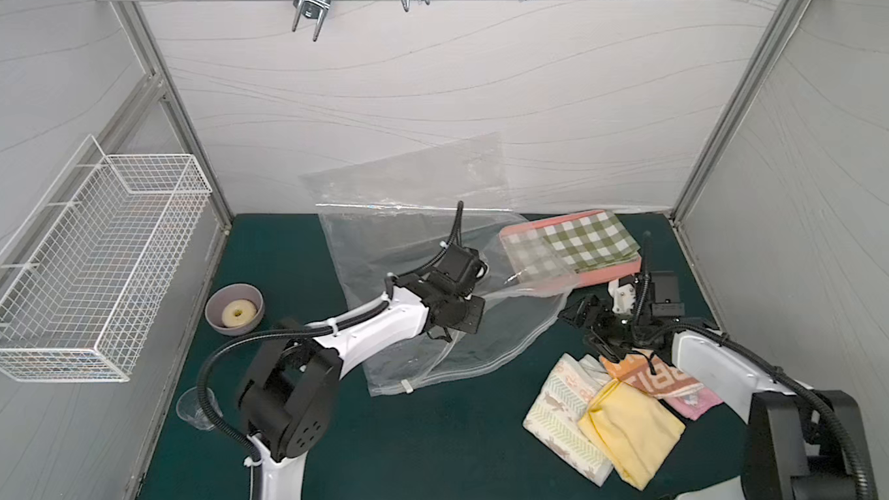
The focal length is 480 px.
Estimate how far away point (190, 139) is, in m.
1.054
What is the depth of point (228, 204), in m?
1.233
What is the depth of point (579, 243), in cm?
117.8
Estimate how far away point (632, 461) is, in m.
0.820
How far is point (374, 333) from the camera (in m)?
0.578
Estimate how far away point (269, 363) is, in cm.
52.0
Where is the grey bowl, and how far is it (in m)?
(233, 311), 1.008 m
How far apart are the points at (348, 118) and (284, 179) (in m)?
0.242
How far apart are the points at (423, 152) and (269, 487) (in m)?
0.792
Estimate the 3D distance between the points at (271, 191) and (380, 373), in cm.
57.6
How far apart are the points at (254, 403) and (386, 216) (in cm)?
77.7
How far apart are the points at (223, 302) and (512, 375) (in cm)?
61.9
